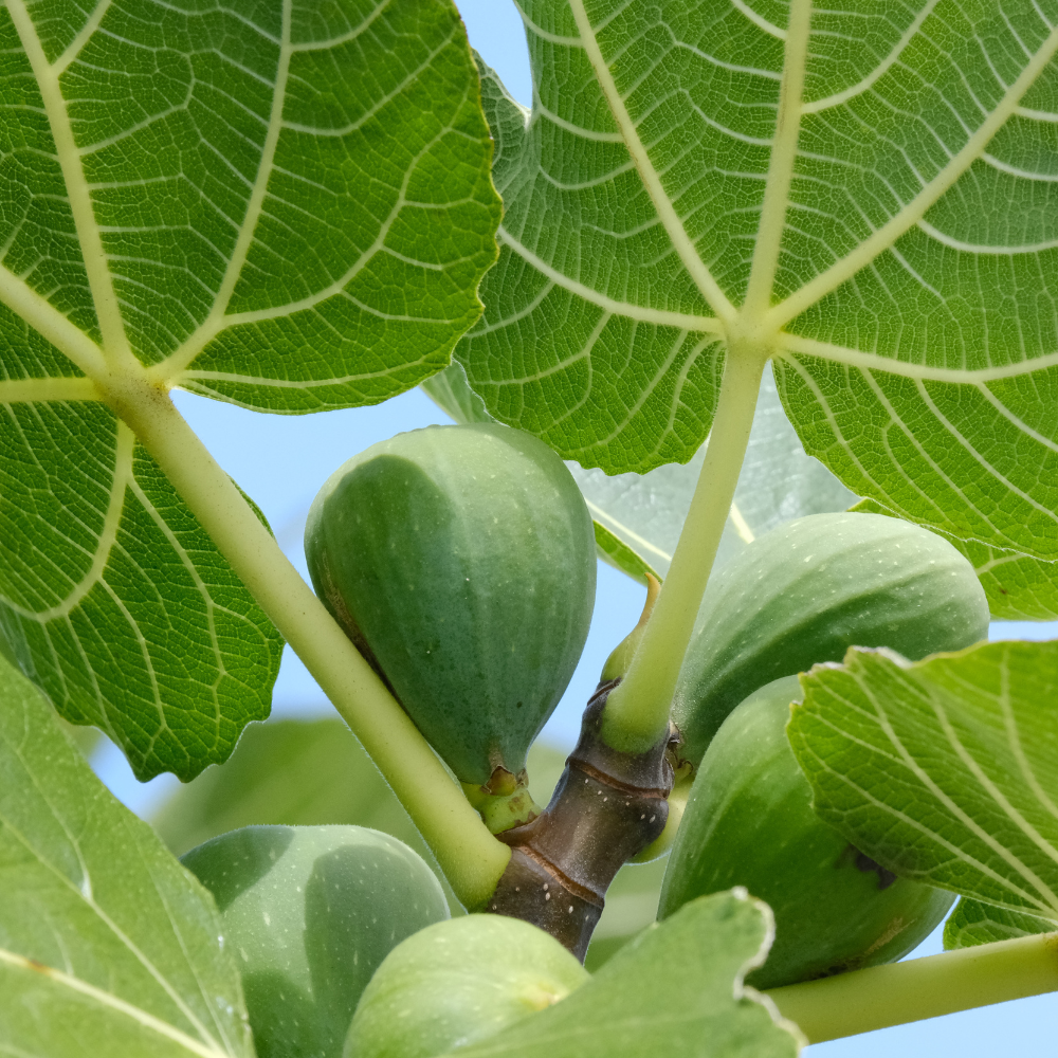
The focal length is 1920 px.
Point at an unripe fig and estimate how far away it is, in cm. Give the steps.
Pixel: (460, 585)
Opposite edges: (416, 430), (508, 823)
Size in the image = √((508 - 416)² + (823 - 430)²) = 404 px
Actual size ≈ 5.3 cm
Depth = focal length × actual size / size in the image = 1920 × 5.3 / 404 = 25.2 cm
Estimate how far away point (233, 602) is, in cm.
28.1
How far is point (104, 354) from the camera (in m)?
0.26
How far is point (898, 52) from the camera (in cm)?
25.3
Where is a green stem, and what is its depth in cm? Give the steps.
Pixel: (321, 642)
Opposite edges: (126, 380), (494, 888)
Size in the image = √((494 - 126)² + (888 - 380)²) = 627 px
Actual size ≈ 8.1 cm
Depth = focal length × actual size / size in the image = 1920 × 8.1 / 627 = 24.8 cm
